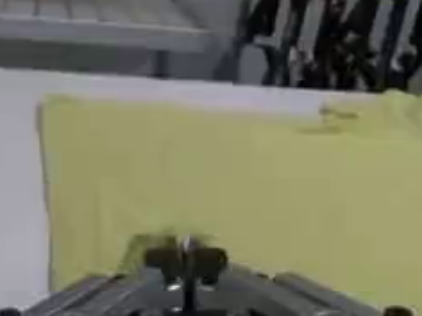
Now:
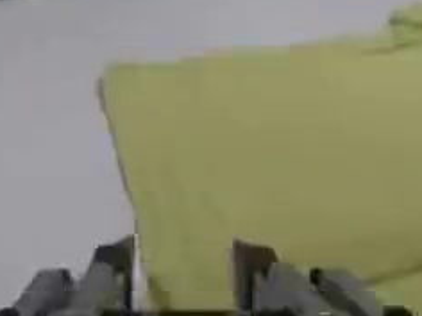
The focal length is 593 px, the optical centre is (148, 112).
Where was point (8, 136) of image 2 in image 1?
out of view
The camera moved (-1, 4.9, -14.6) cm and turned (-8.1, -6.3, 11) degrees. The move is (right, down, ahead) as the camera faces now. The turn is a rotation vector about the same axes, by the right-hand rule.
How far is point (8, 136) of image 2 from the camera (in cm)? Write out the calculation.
Same point in image 1: out of view, so can't triangulate
Depth by eye ≈ 43.5 cm
